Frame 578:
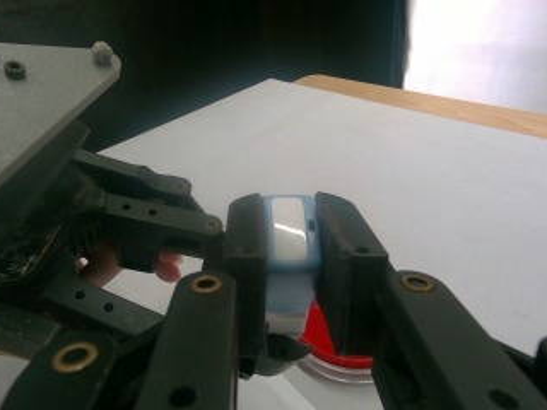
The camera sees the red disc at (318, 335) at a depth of 21 centimetres.
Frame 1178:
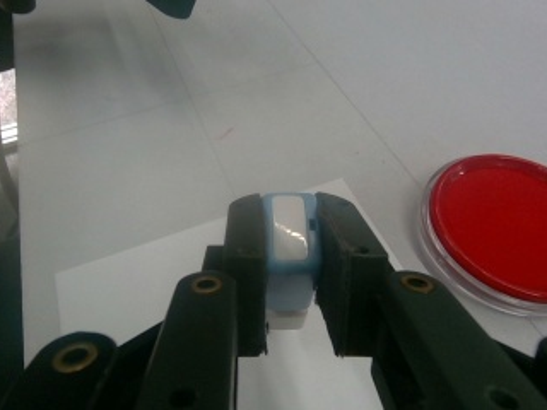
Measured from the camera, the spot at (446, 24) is 28 centimetres away.
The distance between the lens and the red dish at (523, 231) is 17 centimetres.
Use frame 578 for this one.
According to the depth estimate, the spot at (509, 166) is 33 centimetres from the camera.
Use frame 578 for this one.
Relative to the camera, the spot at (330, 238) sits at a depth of 8 centimetres.
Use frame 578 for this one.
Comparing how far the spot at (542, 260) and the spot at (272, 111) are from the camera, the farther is the spot at (272, 111).
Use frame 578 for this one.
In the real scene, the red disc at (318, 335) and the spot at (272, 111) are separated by 36 centimetres, point to point.
